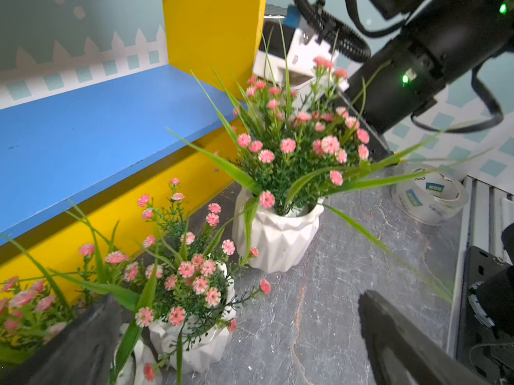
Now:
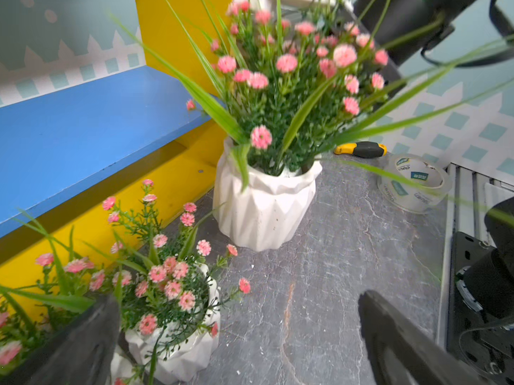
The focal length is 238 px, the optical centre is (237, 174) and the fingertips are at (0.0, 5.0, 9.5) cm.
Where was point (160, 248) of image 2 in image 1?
[189, 245]
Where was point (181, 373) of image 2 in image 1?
[197, 364]
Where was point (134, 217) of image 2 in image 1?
[164, 215]
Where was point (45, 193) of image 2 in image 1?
[80, 185]
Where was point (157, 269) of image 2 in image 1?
[186, 265]
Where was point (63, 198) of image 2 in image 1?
[97, 190]
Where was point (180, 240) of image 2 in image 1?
[204, 239]
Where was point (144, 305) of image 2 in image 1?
[170, 298]
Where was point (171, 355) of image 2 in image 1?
[193, 346]
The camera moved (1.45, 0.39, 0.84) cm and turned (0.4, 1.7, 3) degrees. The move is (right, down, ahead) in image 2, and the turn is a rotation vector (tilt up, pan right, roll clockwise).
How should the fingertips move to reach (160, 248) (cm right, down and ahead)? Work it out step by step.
Match in image 1: (189, 245)
Lens distortion: small
Corrected for the turn = (189, 245) rotated by (-0.4, -1.7, -3) degrees = (185, 250)
Parallax in x = 185 - 160 = 25 px
Pixels from centre = 185 - 237 = -52 px
Depth = (focal length × move right - pixels from centre × move ahead) / parallax = (238 × 1.45 - (-52) × 0.84) / 25 = (345.1 - (-43.68)) / 25 = 388.78 / 25 = 15.6 cm
Right of the camera ≈ -5.1 cm
Down from the camera ≈ 4.6 cm
From the fingertips = (right, down, depth) - fingertips = (-5.1, 4.6, 15.6) - (0.0, 5.0, 9.5) = (-5.1, -0.4, 6.1) cm
Between the fingers? no
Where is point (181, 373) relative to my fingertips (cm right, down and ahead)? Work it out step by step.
Match in image 1: (197, 364)
Lens distortion: small
Corrected for the turn = (197, 364) rotated by (-0.4, -1.7, -3) degrees = (200, 370)
Parallax in x = 200 - 181 = 19 px
Pixels from centre = 200 - 237 = -37 px
Depth = (focal length × move right - pixels from centre × move ahead) / parallax = (238 × 1.45 - (-37) × 0.84) / 19 = (345.1 - (-31.08)) / 19 = 376.18 / 19 = 19.8 cm
Right of the camera ≈ -4.7 cm
Down from the camera ≈ 15.6 cm
From the fingertips = (right, down, depth) - fingertips = (-4.7, 15.6, 19.8) - (0.0, 5.0, 9.5) = (-4.7, 10.6, 10.3) cm
Between the fingers? no
